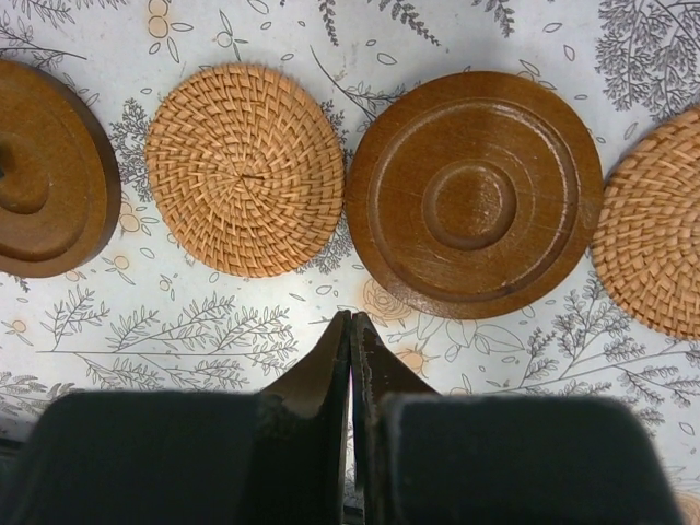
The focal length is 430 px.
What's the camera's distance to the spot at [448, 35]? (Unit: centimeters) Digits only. 17.6
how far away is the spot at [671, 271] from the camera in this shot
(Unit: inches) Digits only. 7.4
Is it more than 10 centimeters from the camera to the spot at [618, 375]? Yes
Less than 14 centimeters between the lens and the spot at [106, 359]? No
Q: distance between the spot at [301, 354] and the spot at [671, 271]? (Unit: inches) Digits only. 7.2
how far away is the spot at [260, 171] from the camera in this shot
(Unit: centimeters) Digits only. 20.0
